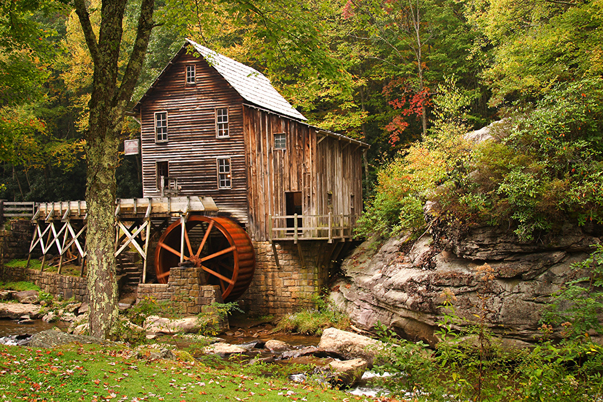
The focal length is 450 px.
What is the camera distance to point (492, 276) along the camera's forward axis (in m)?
4.42

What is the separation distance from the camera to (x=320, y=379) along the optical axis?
845 centimetres

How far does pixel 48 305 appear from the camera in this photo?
1627cm

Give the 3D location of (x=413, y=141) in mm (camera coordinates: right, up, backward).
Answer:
(5619, 2981, -22391)

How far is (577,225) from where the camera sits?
889 centimetres

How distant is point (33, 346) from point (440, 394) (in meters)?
6.34

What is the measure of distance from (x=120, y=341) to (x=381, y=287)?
6523 millimetres

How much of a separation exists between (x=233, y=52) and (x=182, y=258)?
12.7 metres

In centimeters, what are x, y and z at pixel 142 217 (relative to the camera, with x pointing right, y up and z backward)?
(-582, -62, -1636)

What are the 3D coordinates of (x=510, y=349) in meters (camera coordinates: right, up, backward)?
(3.60, -2.56, -7.66)

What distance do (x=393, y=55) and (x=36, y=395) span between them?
21095mm

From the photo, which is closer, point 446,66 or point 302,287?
point 302,287

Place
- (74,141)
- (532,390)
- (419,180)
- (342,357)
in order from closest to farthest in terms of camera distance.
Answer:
(532,390) → (342,357) → (419,180) → (74,141)

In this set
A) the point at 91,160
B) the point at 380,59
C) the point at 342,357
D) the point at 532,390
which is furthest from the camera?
the point at 380,59

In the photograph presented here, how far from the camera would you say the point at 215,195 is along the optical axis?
53.5 ft

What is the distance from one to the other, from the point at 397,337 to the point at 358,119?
12.3m

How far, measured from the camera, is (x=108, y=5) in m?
7.80

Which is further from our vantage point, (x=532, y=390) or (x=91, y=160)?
(x=91, y=160)

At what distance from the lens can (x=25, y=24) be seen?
31.0ft

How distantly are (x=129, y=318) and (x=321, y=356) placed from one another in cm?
460

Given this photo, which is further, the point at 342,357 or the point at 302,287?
the point at 302,287

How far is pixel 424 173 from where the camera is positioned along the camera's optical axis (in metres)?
12.2

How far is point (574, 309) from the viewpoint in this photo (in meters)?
6.07
